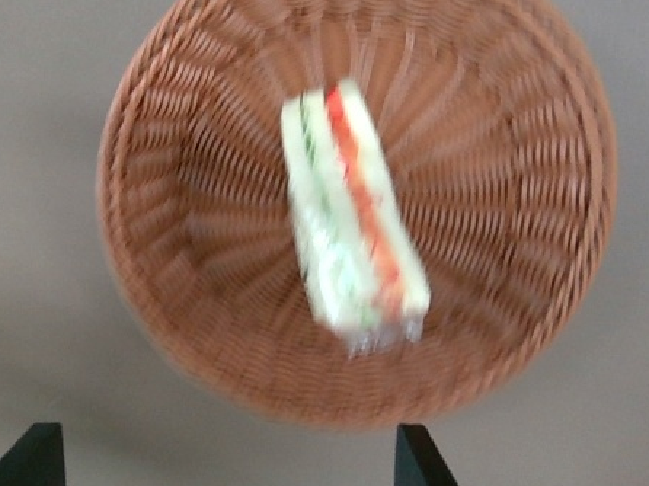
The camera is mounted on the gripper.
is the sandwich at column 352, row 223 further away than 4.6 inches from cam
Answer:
yes
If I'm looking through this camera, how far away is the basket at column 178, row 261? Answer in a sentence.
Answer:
As far as I can tell, the basket at column 178, row 261 is 14.6 inches from the camera.
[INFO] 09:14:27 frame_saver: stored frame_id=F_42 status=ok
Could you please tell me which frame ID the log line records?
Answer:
F_42
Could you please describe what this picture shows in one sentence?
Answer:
A wrapped sandwich with green and red-orange fillings lies in a round brown woven basket on a plain grey surface, with the dark tips of a gripper at the bottom edge.
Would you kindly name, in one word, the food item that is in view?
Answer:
Sandwich
